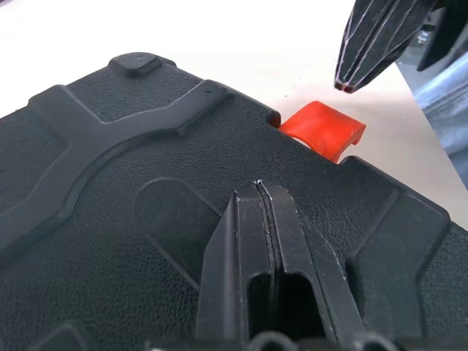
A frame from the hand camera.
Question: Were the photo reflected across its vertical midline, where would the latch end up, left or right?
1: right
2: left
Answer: 2

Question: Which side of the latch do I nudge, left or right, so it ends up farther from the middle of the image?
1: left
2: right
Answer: 1

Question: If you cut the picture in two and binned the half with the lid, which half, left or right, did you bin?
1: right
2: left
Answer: 2

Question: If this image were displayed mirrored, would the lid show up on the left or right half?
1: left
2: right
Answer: 2

